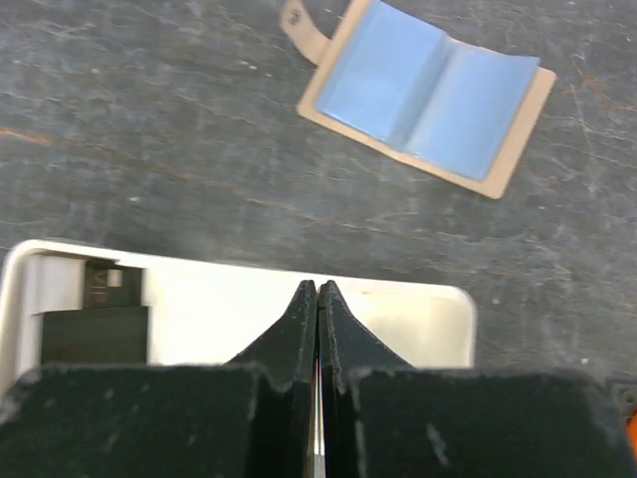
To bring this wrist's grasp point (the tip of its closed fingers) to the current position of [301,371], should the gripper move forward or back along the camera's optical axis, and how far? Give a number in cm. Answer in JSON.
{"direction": "back", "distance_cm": 7.6}

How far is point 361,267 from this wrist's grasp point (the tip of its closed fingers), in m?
0.158

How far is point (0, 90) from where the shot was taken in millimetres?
330

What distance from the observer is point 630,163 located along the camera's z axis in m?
0.308

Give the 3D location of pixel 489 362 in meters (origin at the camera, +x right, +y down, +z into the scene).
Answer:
(0.118, 0.085, 0.293)

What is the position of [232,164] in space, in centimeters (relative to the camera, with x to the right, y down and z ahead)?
(-6.3, -5.4, 31.7)

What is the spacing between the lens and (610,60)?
318 millimetres

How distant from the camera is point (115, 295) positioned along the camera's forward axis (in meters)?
0.277

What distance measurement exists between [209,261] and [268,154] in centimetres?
8.8

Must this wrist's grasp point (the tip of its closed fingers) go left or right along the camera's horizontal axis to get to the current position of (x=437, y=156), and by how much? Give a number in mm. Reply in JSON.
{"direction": "right", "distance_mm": 82}

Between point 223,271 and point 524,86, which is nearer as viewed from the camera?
point 223,271

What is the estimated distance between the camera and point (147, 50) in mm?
330

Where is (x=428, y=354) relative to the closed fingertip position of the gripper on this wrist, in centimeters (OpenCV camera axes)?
(7.3, 5.9, 13.4)

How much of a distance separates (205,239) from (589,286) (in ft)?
0.898

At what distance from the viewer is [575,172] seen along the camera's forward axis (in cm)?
30.8

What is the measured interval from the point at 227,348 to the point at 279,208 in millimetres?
104

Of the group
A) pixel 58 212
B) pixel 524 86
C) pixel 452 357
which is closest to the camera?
pixel 452 357

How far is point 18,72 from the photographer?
331mm

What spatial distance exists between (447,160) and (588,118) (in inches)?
4.64

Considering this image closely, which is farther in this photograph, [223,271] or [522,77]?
[522,77]

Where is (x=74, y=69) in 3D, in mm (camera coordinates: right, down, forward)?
(-188, -130, 330)

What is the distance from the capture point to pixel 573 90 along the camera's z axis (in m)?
0.316

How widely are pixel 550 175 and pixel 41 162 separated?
376mm

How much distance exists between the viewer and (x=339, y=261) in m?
0.305

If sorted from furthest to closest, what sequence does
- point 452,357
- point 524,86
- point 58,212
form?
point 58,212, point 524,86, point 452,357

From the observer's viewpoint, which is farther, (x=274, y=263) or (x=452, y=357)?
(x=274, y=263)

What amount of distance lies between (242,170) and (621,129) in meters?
0.280
